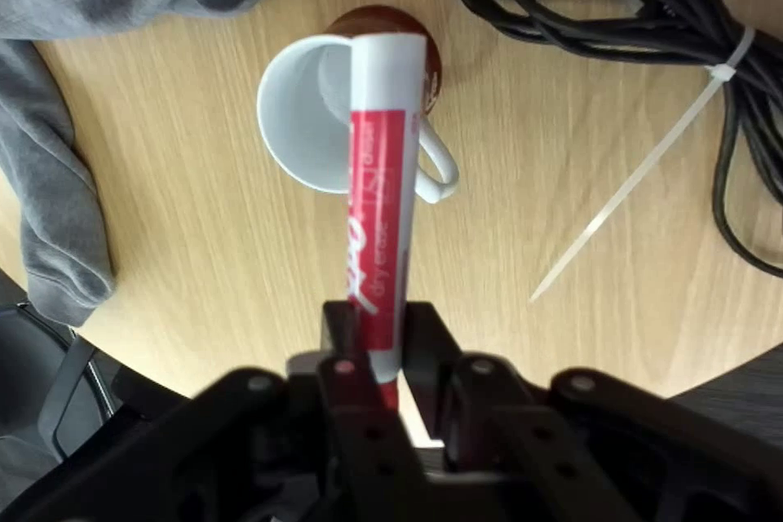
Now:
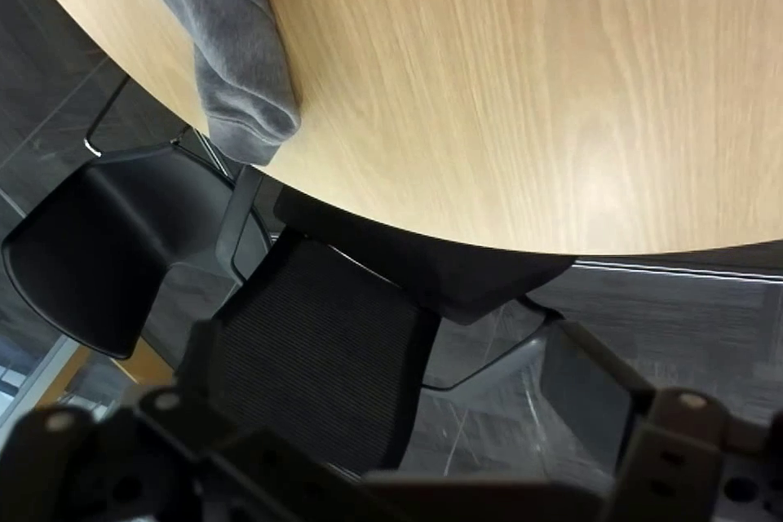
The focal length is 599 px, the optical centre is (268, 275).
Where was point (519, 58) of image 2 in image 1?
[296, 253]
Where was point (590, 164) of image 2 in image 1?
hidden
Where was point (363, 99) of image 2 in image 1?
[172, 273]
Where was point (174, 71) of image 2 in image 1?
[4, 228]
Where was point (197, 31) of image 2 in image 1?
[20, 190]
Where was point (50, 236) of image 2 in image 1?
out of view
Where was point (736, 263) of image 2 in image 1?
hidden
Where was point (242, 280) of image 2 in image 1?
[63, 458]
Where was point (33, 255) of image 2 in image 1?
out of view
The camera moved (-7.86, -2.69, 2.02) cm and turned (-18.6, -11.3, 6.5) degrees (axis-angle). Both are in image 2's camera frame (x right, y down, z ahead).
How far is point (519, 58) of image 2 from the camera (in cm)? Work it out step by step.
In image 1: (296, 253)
Lens distortion: small
Without the rotation = (296, 253) rotated by (18.6, 11.3, -6.5) degrees = (409, 34)
Shift in x = 409 - 519 = -110 px
Pixels from centre = 409 - 268 = 141 px
Depth = (focal length * move right - pixels from centre * move ahead) / shift = (599 * (-7.86) - 141 * 2.02) / (-110) = (-4708.14 - 284.82) / (-110) = -4992.96 / (-110) = 45.4 cm
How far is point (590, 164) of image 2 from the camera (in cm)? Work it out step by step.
In image 1: hidden, so can't triangulate
Depth by eye ~ 50.1 cm
